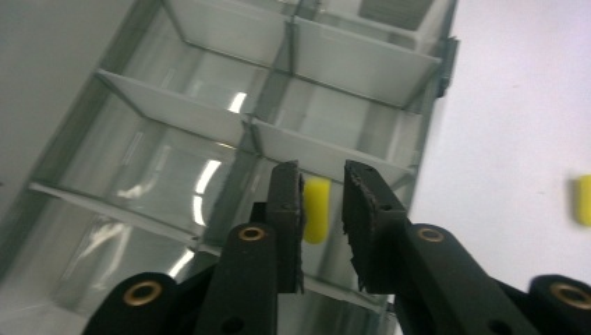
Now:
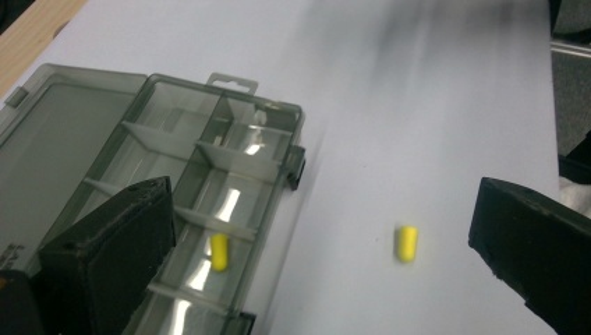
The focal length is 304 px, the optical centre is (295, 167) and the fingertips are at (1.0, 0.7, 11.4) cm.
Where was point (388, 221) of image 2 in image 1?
[555, 167]
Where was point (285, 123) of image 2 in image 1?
[409, 11]
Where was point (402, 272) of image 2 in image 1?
[581, 239]
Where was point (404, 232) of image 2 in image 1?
[586, 186]
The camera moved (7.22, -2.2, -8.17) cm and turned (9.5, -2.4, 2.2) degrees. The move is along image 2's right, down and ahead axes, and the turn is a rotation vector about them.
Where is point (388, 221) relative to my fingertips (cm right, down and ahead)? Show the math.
Match in image 1: (555, 167)
Lens distortion: small
Without the rotation = (555, 167) rotated by (-9.5, 2.4, -2.2) degrees = (582, 208)
Parallax in x = 582 − 388 = 194 px
Pixels from centre = 582 − 295 = 287 px
Depth = (focal length × move right − pixels from centre × move ahead) ÷ parallax = (304 × 7.22 − 287 × (-8.17)) ÷ 194 = (2194.88 − (-2344.79)) ÷ 194 = 4539.67 ÷ 194 = 23.4 cm
Right of the camera = (x − centre x) × depth ÷ focal length = (388 − 295) × 23.4 ÷ 304 = 7.2 cm
Down from the camera = (y − centre y) × depth ÷ focal length = (221 − 167) × 23.4 ÷ 304 = 4.2 cm
Offset = (right, down, depth) − fingertips = (7.2, 4.2, 23.4) − (1.0, 0.7, 11.4) = (6.2, 3.5, 12.0) cm
Between the fingers? no
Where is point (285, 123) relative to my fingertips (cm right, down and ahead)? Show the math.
Match in image 1: (409, 11)
Lens distortion: small
Without the rotation = (409, 11) rotated by (-9.5, 2.4, -2.2) degrees = (411, 64)
Parallax in x = 411 − 285 = 126 px
Pixels from centre = 411 − 295 = 116 px
Depth = (focal length × move right − pixels from centre × move ahead) ÷ parallax = (304 × 7.22 − 116 × (-8.17)) ÷ 126 = (2194.88 − (-947.72)) ÷ 126 = 3142.6 ÷ 126 = 24.9 cm
Right of the camera = (x − centre x) × depth ÷ focal length = (285 − 295) × 24.9 ÷ 304 = -0.8 cm
Down from the camera = (y − centre y) × depth ÷ focal length = (123 − 167) × 24.9 ÷ 304 = -3.6 cm
Offset = (right, down, depth) − fingertips = (-0.8, -3.6, 24.9) − (1.0, 0.7, 11.4) = (-1.8, -4.3, 13.5) cm
Between the fingers? no
